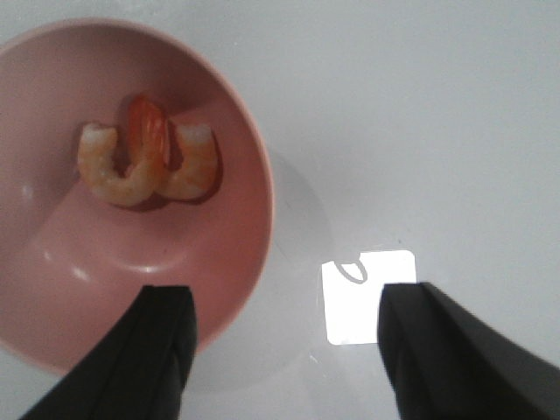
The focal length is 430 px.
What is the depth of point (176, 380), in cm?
9.0
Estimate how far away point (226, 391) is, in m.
0.233
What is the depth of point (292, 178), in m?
0.226
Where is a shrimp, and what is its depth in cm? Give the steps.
Location: (191, 181)
Endpoints: (180, 200), (204, 124)
Apparent size = √((204 - 180)² + (200 - 124)²) = 80 px
Actual size ≈ 4.0 cm
Distance = focal length · actual size / apparent size = 430 · 4.0 / 80 = 21.5 cm
